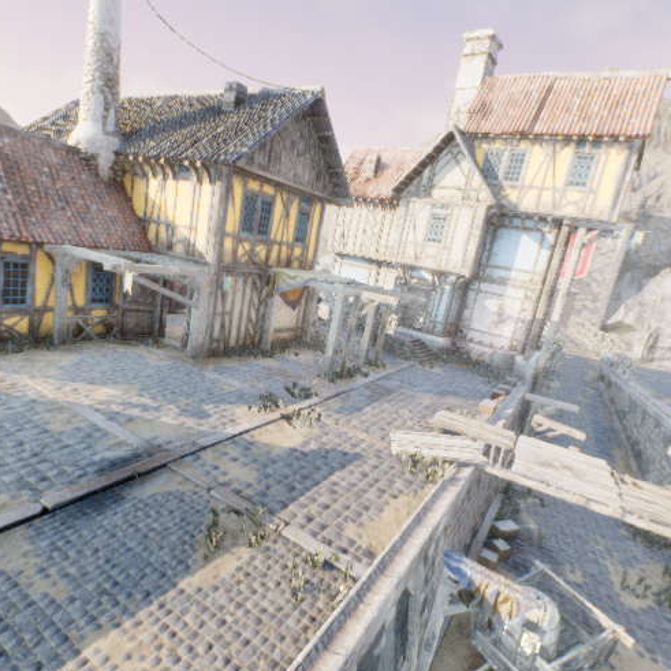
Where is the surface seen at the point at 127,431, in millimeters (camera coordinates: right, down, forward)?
(-4077, 1879, 8287)

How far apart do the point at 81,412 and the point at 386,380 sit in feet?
31.9

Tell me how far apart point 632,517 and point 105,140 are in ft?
56.5

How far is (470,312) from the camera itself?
68.7ft

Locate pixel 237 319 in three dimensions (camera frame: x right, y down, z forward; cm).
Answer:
(-340, -54, 1485)

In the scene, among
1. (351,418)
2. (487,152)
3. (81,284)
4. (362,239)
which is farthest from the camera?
(362,239)

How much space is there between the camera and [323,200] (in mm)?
17438

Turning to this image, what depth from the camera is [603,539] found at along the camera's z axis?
14266mm

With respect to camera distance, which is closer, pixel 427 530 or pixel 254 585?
pixel 254 585

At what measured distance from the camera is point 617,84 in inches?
735

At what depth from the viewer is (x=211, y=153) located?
1241 centimetres

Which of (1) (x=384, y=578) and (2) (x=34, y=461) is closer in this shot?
(1) (x=384, y=578)

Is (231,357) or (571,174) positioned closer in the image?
(231,357)

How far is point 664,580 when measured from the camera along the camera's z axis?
1275cm

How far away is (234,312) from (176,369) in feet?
10.2

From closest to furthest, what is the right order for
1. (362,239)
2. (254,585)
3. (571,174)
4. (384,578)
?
(254,585) → (384,578) → (571,174) → (362,239)

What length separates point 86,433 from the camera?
790 cm

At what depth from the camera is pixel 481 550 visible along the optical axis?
1237 cm

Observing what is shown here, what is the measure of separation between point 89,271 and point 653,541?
1977cm

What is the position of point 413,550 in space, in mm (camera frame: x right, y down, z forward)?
(1135, 3175, 6419)

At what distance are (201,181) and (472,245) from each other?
1190 centimetres

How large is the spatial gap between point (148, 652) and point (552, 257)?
20654mm

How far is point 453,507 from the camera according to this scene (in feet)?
27.3
